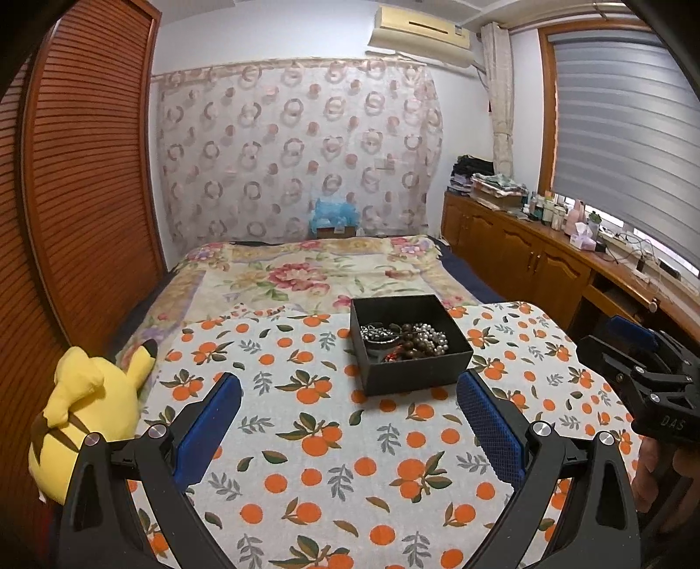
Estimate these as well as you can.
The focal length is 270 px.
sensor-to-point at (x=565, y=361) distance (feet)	1
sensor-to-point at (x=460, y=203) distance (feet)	6
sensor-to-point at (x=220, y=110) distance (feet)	5
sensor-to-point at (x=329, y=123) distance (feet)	6
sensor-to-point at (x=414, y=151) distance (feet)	6
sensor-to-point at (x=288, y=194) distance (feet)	6
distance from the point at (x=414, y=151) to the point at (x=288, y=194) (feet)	3
